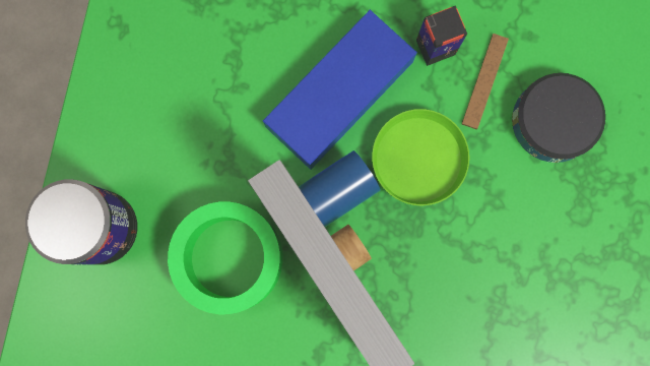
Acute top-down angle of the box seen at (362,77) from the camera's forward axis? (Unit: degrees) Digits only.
47
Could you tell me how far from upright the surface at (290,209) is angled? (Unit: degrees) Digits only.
90
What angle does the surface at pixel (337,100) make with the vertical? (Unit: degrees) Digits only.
90
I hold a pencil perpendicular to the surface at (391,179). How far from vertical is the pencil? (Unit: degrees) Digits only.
0
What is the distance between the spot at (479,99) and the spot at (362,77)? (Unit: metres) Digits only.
0.125
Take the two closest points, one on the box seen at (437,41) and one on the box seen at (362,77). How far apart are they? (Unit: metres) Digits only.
0.012
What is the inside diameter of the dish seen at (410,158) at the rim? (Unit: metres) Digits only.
0.093
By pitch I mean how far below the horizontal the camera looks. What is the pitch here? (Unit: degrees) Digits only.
84
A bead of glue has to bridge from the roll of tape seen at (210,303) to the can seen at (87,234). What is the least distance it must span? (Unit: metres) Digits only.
0.043
